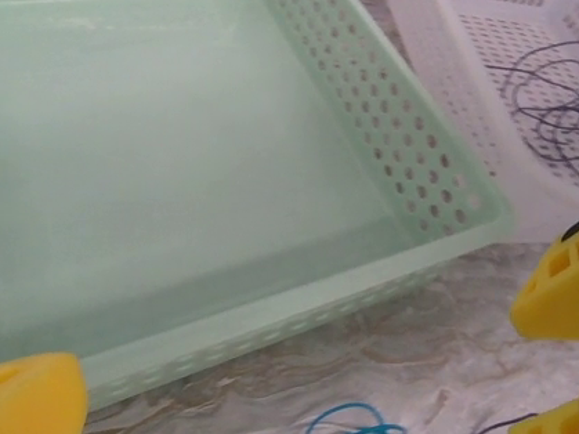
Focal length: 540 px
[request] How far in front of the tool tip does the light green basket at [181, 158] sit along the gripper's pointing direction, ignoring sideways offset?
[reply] 9.8 in
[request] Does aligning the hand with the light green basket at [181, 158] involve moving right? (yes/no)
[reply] no
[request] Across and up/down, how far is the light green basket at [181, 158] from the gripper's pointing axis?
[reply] left: 3.8 in / down: 2.5 in
